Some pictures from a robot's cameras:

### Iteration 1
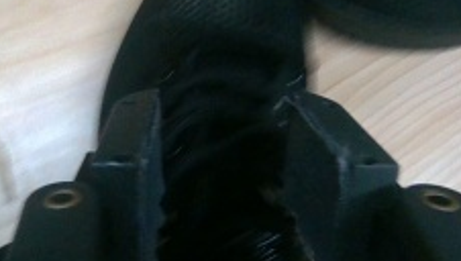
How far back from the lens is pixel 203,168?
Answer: 5.7 in.

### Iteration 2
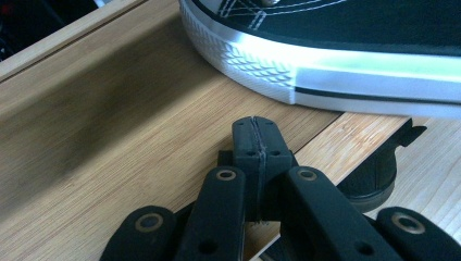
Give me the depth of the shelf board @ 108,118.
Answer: 5.6 in.
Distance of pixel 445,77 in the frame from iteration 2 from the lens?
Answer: 3.5 in.

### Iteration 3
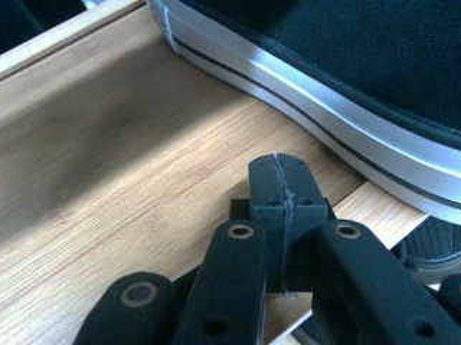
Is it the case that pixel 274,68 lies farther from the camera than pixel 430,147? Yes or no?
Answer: Yes.
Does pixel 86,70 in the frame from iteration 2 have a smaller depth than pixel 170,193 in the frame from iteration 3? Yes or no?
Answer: No.

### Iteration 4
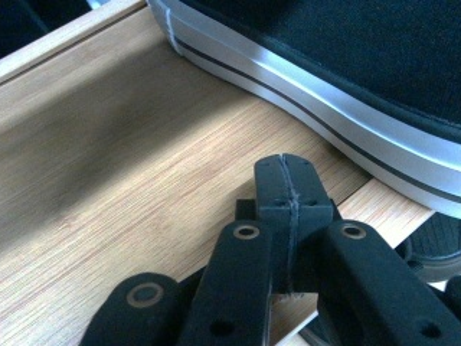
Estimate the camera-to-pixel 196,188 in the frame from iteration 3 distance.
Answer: 4.9 in.
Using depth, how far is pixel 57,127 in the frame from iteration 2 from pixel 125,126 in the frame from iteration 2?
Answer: 1.9 in.
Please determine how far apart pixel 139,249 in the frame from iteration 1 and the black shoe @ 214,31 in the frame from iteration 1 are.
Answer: 4.4 in.
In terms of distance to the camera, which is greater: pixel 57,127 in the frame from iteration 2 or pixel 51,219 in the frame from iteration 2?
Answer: Pixel 57,127 in the frame from iteration 2.
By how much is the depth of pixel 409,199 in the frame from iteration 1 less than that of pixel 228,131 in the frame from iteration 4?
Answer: 2.3 in.
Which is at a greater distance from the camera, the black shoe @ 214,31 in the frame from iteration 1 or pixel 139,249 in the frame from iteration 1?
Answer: The black shoe @ 214,31 in the frame from iteration 1.
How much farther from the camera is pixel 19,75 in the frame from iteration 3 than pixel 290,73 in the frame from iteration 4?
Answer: 3.0 in.
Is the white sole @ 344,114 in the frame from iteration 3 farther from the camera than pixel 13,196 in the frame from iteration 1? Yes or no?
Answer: No.
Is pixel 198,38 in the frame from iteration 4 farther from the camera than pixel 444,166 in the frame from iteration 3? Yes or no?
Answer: Yes.
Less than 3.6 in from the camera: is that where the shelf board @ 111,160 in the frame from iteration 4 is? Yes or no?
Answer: No.
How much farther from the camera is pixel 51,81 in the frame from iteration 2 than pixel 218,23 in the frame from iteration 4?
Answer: 1.4 in.
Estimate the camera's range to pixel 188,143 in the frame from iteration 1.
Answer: 5.9 in.
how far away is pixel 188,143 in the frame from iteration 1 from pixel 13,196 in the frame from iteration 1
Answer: 4.6 in.
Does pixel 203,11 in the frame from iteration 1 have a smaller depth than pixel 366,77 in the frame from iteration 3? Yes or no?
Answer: No.
